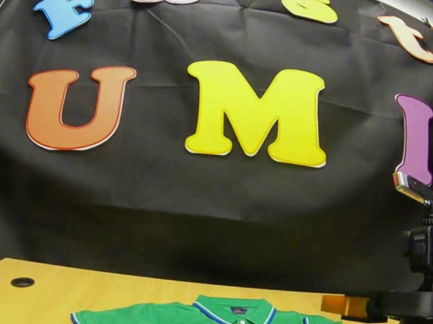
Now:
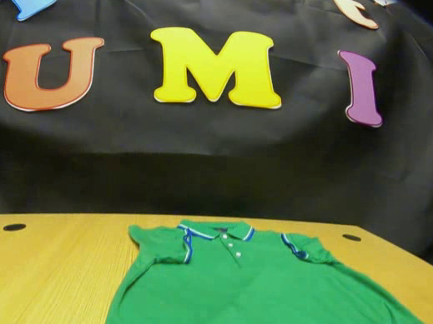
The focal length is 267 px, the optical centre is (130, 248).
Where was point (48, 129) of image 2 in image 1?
[68, 173]
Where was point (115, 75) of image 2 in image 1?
[145, 115]
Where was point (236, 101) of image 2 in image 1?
[275, 156]
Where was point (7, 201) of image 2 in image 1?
[21, 243]
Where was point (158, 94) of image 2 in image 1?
[190, 143]
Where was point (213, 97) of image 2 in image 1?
[251, 151]
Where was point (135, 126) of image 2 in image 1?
[161, 178]
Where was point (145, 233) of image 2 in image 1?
[157, 312]
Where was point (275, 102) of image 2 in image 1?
[319, 160]
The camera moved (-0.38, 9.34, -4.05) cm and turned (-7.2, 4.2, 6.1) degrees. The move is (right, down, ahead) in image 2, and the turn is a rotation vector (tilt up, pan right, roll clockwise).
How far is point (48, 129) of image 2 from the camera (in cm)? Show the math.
Match in image 1: (68, 173)
Lens distortion: too large to triangulate
Depth ≈ 63.7 cm
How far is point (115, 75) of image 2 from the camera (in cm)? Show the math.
Match in image 1: (145, 115)
Lens distortion: too large to triangulate
Depth ≈ 57.7 cm
